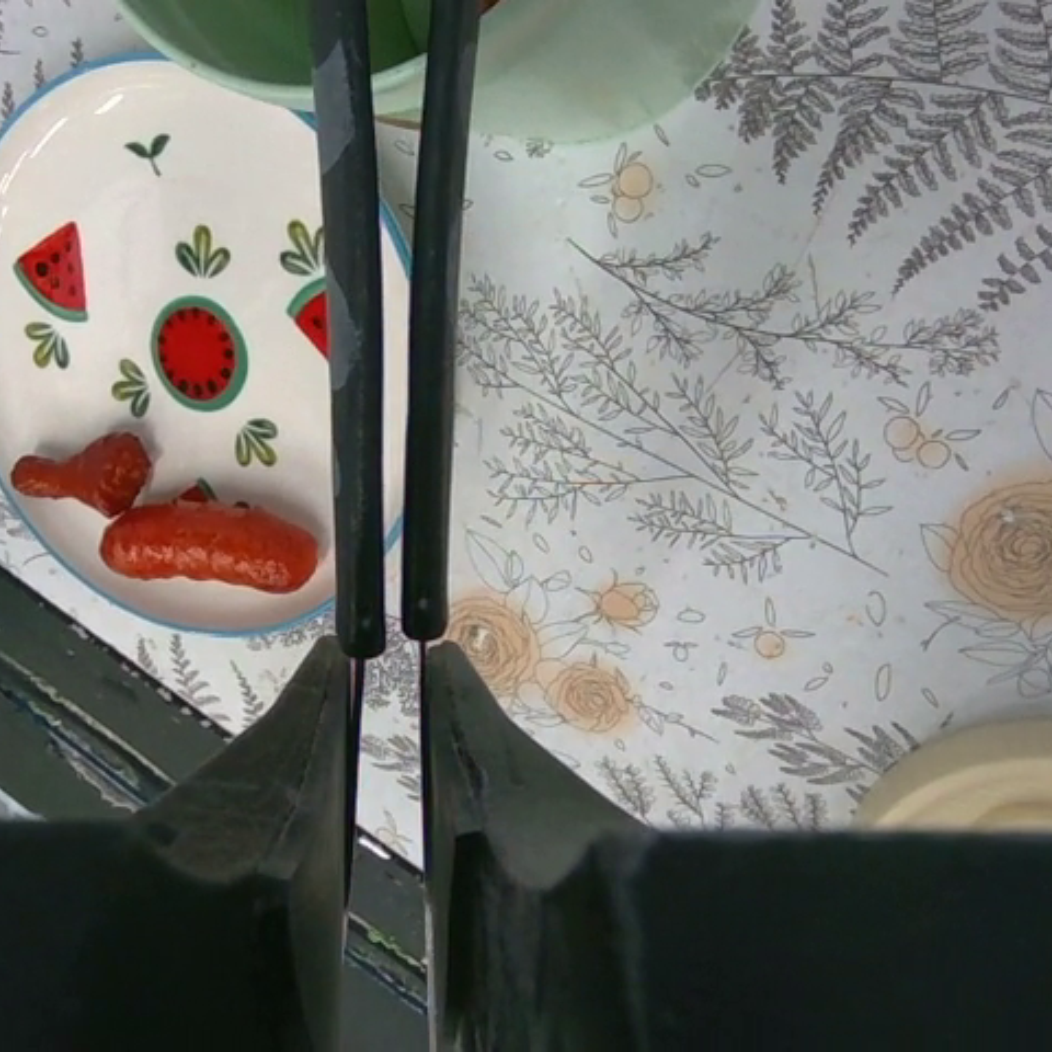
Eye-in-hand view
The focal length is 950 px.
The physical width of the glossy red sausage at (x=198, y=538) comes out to 2.8 centimetres.
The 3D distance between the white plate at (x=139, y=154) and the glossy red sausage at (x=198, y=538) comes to 13.5 centimetres.
